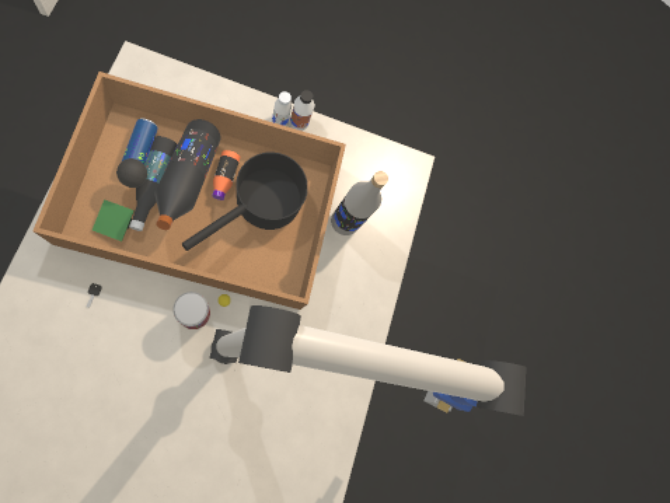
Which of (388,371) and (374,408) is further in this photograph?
(374,408)

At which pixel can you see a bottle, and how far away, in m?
(302, 111), 1.170 m

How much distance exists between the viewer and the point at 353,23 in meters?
2.40

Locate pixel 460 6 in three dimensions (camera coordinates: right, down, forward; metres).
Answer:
(0.662, -1.306, 2.560)

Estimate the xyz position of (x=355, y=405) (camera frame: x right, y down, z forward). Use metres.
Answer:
(0.046, 0.363, 1.134)

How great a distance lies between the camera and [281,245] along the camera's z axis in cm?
117.9

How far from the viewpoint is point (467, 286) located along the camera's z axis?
2199 millimetres

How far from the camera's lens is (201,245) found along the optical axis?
3.724 ft

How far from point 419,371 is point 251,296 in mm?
665

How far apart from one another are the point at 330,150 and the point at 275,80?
122.2 centimetres

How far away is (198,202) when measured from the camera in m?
1.16

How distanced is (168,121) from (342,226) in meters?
0.52

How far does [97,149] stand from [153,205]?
213 mm

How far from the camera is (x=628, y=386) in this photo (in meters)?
2.26

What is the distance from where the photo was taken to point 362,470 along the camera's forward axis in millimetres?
1919

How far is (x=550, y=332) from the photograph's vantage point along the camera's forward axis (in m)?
2.23

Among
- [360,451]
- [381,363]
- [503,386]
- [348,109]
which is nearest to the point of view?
[381,363]

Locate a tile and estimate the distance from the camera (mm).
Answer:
[112,220], 1079 mm

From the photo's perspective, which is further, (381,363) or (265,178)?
(265,178)
